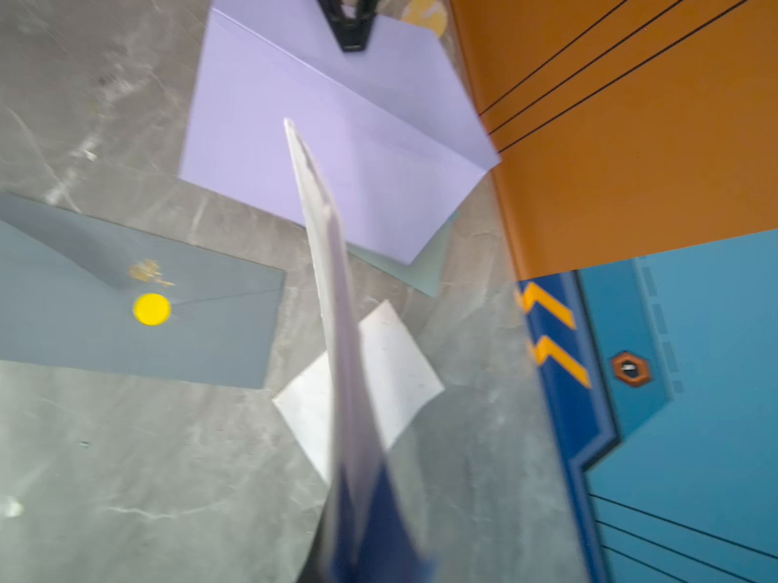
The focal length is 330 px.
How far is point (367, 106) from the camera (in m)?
0.193
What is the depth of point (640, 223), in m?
0.400
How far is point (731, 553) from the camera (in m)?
0.376
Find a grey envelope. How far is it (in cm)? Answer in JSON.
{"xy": [51, 292], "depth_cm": 24.9}
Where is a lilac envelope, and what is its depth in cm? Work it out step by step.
Position in the image: (378, 106)
Edges: (200, 64), (485, 173)
Apparent size = √((485 - 200)² + (173 - 64)²) = 305 px
Physical size ≈ 18.1 cm
Distance from the camera = focal length · physical size / apparent size = 330 · 18.1 / 305 = 19.6 cm
